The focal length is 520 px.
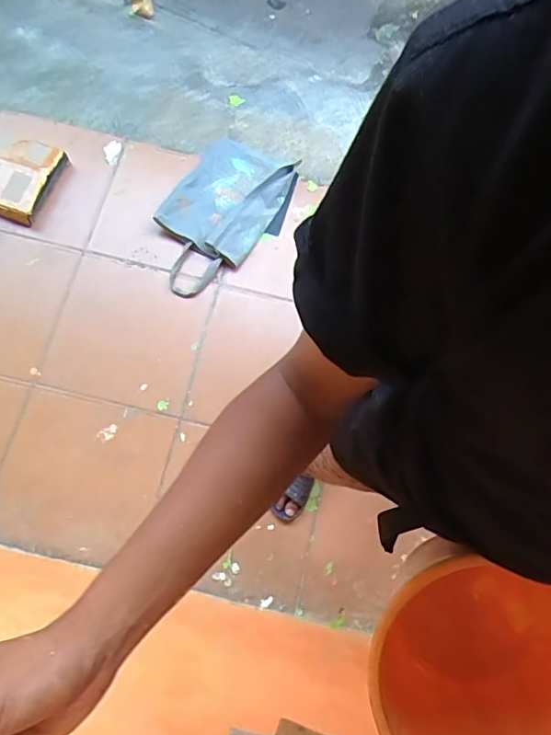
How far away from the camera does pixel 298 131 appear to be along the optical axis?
182.8 centimetres

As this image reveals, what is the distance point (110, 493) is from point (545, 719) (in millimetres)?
1028

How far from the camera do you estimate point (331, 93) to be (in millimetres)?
2031

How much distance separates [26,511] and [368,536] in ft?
2.795

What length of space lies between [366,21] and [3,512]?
2453 millimetres

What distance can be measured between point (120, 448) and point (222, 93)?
1.353 m

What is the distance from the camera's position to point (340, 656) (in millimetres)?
1066

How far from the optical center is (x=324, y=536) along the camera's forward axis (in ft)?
4.379

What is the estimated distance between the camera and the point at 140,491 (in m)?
1.325

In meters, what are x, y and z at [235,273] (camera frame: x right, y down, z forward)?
(-0.119, -0.277, 1.535)

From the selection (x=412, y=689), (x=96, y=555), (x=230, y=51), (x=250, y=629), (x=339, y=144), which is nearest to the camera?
(x=412, y=689)

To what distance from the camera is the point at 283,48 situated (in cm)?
213.7

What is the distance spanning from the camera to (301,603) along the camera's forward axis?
1337 millimetres

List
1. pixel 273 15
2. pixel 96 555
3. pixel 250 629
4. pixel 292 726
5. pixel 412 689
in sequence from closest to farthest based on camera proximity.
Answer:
pixel 292 726 < pixel 412 689 < pixel 250 629 < pixel 96 555 < pixel 273 15

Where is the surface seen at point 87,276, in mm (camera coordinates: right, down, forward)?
(-539, -263, 1502)

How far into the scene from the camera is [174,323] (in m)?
1.518

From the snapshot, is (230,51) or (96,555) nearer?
(96,555)

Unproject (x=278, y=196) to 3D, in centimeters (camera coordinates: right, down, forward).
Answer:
(0.8, -52.9, 160.0)

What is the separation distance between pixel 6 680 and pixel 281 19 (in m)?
2.625

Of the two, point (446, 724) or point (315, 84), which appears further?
point (315, 84)

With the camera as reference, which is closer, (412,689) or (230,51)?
(412,689)

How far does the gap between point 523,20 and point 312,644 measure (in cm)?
116.4

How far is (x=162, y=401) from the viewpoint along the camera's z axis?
1439mm
